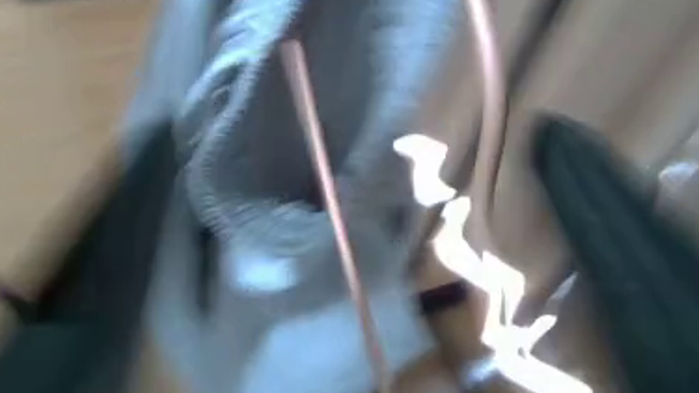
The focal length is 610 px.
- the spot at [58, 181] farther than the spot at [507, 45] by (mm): 265
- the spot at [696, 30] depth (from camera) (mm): 738
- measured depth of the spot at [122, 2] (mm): 1715
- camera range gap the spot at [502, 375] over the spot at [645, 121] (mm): 361
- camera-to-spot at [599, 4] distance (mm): 878
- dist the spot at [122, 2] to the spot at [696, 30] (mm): 1501
